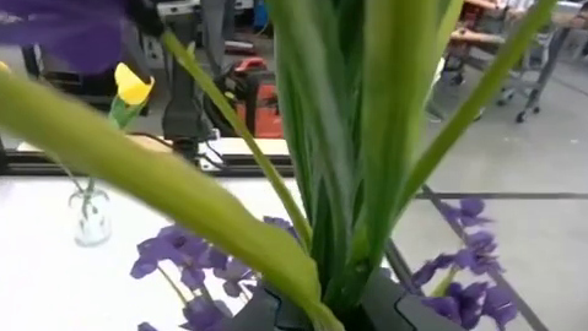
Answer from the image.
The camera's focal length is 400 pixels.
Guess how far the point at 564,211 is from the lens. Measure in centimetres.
266.1
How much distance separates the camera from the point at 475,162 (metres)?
3.079
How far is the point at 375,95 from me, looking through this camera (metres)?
0.067
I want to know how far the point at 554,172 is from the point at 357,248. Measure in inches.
144.0
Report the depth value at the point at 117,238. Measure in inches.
26.3
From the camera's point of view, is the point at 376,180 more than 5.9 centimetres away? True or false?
true
